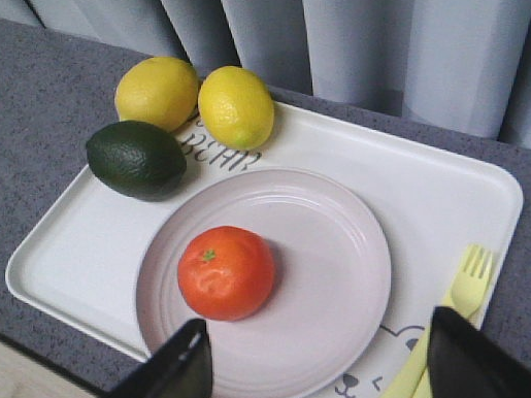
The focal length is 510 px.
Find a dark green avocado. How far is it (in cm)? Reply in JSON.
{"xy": [136, 157], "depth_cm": 41.4}
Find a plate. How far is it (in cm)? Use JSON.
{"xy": [275, 355], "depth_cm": 37.7}
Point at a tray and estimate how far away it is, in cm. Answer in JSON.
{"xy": [436, 200], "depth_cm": 42.8}
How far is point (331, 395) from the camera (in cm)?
35.9
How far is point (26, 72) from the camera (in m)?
0.574
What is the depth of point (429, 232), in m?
0.414
